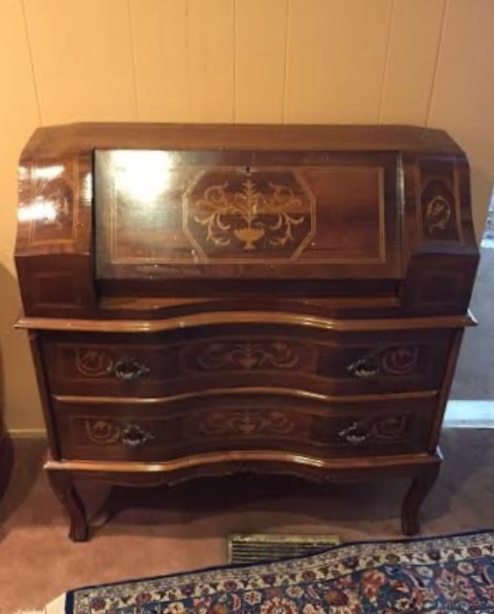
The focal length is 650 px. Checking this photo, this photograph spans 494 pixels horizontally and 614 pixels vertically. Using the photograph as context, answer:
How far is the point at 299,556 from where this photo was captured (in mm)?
1671

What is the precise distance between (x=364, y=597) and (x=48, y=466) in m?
0.82

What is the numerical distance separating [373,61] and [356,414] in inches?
32.3

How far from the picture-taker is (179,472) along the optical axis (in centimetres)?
153

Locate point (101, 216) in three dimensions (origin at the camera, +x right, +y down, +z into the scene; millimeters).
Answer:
(-298, -185, 1320)

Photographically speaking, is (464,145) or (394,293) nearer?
(394,293)

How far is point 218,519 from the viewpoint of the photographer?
5.88 ft

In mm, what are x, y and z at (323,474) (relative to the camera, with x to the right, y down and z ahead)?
(185, 404, 1560)

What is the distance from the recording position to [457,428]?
6.98 feet

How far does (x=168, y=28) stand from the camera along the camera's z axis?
146 centimetres

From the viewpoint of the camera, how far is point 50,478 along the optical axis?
1553mm

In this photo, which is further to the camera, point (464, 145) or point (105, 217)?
point (464, 145)

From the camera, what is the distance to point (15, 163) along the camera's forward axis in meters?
1.61

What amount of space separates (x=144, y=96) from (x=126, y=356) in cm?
63

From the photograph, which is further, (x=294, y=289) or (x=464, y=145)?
(x=464, y=145)

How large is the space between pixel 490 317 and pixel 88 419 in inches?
73.5

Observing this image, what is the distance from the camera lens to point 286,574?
1.62 meters

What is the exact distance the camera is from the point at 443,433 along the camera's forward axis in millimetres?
2105

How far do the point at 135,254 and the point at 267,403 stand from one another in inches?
18.0

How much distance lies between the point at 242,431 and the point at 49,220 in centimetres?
65

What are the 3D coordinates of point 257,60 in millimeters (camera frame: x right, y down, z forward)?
(25, -574, 1506)
